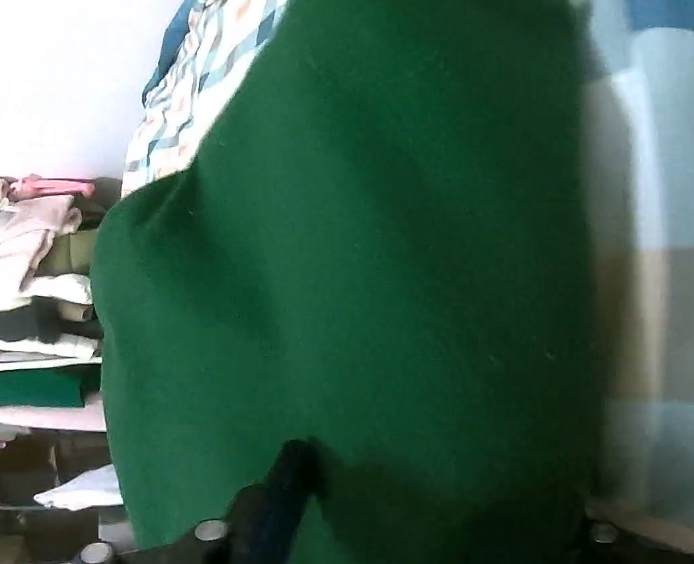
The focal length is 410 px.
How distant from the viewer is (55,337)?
1.304 meters

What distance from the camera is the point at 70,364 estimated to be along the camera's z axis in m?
1.342

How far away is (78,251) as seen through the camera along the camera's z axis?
142.2 cm

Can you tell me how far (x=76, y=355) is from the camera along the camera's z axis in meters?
1.349
